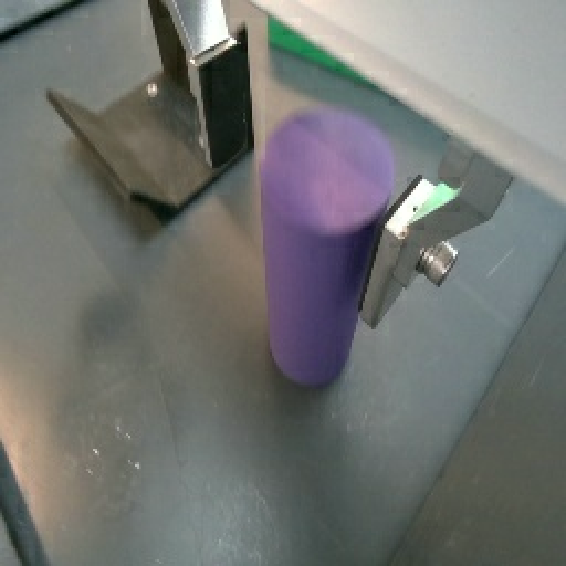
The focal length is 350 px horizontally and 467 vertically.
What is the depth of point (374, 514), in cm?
16.7
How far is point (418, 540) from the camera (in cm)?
15.0
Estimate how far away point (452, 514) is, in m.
0.150
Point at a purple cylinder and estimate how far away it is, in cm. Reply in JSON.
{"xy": [328, 173], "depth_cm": 12.3}
